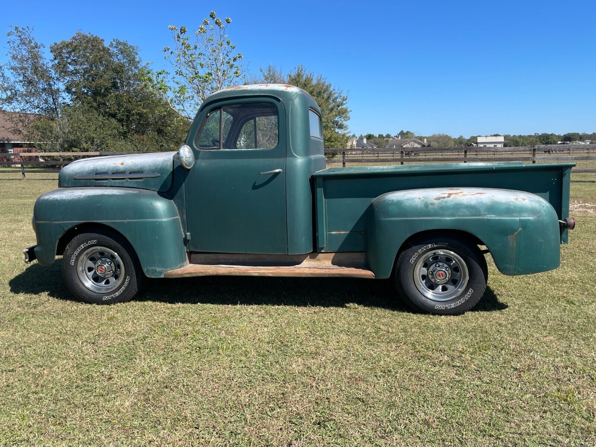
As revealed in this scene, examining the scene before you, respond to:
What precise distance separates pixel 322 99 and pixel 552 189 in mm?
30570

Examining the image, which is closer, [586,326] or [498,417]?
[498,417]

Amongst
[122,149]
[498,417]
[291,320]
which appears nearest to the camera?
[498,417]

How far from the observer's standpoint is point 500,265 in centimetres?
361

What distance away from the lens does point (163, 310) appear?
4.11 m

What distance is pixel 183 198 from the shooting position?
13.6 feet

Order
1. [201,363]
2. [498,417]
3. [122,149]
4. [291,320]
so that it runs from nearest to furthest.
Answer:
[498,417]
[201,363]
[291,320]
[122,149]

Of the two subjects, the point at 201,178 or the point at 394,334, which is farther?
the point at 201,178

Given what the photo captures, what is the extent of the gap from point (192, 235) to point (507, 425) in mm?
3073

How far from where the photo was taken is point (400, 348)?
10.6 feet

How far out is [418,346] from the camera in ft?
10.6

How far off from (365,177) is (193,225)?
5.74ft

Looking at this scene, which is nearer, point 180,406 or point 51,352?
point 180,406

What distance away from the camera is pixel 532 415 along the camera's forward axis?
95.2 inches

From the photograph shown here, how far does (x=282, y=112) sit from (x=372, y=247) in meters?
1.51

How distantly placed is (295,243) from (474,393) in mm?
1953

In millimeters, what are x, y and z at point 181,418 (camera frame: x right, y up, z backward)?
(-686, -1149, -2473)

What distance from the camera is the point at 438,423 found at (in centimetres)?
237

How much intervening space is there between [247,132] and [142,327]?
204 centimetres

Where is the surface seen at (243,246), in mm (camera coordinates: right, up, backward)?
(-532, -227, -4094)

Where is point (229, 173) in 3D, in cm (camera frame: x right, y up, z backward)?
(-66, 47, -400)

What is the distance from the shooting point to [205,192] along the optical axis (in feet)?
13.4

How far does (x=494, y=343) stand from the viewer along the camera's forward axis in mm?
3279
